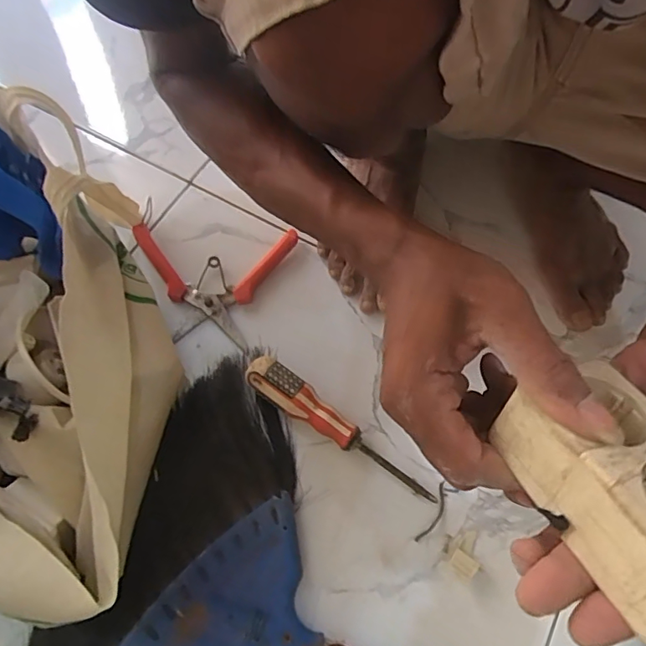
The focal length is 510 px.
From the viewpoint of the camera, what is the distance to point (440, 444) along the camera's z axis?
227 mm

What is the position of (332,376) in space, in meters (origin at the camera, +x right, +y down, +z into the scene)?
(0.009, 0.053, 0.495)

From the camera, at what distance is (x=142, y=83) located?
622mm

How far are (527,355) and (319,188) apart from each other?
154 mm

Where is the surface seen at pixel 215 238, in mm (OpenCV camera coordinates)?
(-114, -89, 546)

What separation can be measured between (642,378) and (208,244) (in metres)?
0.414

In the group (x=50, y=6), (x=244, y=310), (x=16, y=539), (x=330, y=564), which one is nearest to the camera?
(x=16, y=539)

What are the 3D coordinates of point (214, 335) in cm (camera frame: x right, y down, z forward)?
(-10.6, 1.2, 49.9)

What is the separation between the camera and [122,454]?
1.221ft

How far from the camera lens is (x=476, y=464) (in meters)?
0.227

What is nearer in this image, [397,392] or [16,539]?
[397,392]

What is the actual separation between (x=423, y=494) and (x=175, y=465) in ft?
0.705

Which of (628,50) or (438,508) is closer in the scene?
(628,50)

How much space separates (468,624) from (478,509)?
0.293 feet

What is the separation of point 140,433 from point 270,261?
0.213m

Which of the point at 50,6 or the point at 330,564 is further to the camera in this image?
the point at 50,6

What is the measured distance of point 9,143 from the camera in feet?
1.366

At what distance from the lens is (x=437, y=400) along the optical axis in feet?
0.746

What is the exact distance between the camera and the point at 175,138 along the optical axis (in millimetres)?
594

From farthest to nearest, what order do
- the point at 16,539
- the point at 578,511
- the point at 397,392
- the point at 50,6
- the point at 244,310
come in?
the point at 50,6 > the point at 244,310 > the point at 16,539 > the point at 397,392 > the point at 578,511

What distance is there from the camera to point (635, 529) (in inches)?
7.08

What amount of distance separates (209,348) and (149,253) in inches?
4.89

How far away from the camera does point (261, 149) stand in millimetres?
327
